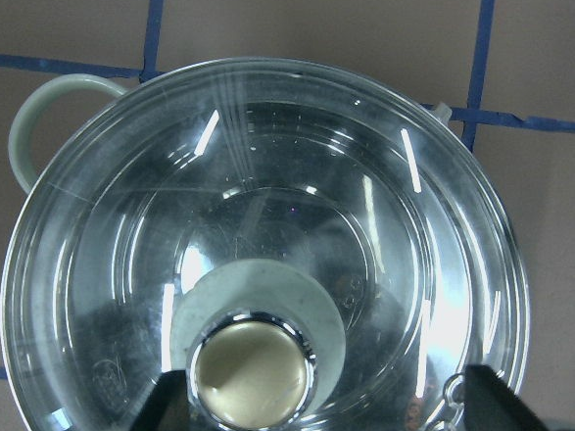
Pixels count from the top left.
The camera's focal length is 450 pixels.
**Question:** What depth would a depth sensor at the camera report for the point at (284, 327)?
**Answer:** 148 mm

**Question:** Tell which is farther away: the point at (171, 354) or the point at (246, 17).
**Answer:** the point at (246, 17)

**Question:** Would the point at (43, 215) be farther from the viewpoint than the point at (531, 77)?
**Answer:** no

**Question:** Give the 3D distance separating the point at (4, 343) and the point at (171, 354).
**Answer:** 88 mm

**Question:** Compared to the point at (4, 343), how much farther from the lens is the point at (573, 61)?
**Answer:** 126 mm

**Question:** Tell me how far it is between the point at (284, 327) and the point at (43, 215).
**Answer:** 130 mm

